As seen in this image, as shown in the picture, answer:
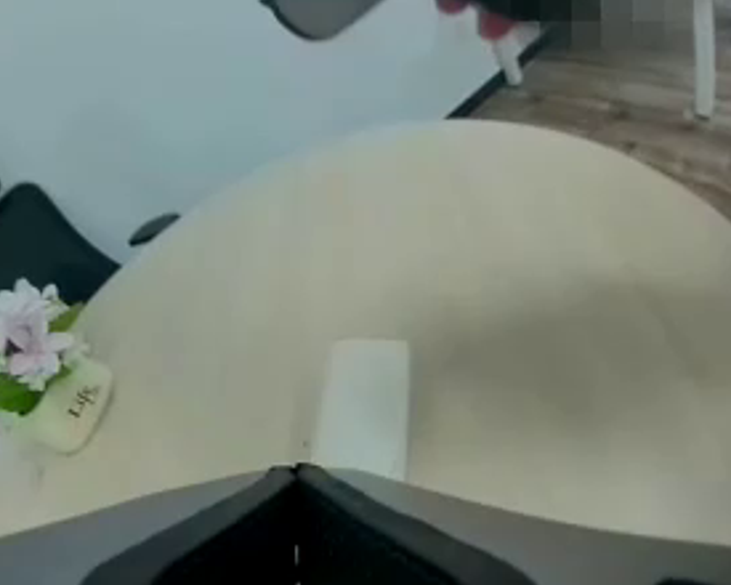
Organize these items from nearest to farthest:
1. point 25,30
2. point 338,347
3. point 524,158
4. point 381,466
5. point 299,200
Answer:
1. point 381,466
2. point 338,347
3. point 524,158
4. point 299,200
5. point 25,30

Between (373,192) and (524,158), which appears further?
(373,192)

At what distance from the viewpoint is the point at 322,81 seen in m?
1.306

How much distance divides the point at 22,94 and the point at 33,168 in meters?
0.232

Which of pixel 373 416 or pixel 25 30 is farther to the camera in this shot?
pixel 25 30

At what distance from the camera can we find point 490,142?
0.425m

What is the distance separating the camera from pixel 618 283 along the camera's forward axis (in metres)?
0.266

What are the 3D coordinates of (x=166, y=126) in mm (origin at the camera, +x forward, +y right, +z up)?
(1097, -615, 531)

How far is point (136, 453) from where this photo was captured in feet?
1.151

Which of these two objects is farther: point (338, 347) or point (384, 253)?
point (384, 253)

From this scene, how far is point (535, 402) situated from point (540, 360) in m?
0.029

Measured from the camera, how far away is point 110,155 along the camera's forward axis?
103.8 centimetres

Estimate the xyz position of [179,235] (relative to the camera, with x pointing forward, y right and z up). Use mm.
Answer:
(637, -319, 99)

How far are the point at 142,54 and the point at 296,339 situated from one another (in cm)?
112.9

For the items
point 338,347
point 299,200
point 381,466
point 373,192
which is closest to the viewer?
point 381,466

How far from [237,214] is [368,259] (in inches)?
11.31

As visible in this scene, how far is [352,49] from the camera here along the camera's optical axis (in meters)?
1.304

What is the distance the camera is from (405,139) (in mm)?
506

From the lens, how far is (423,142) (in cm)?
48.3

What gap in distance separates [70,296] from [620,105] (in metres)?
2.007

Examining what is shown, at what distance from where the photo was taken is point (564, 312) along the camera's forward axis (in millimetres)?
271

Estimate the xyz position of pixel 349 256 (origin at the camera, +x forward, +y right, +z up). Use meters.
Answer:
(0.405, -0.015, 0.036)

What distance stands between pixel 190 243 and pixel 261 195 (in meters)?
0.142
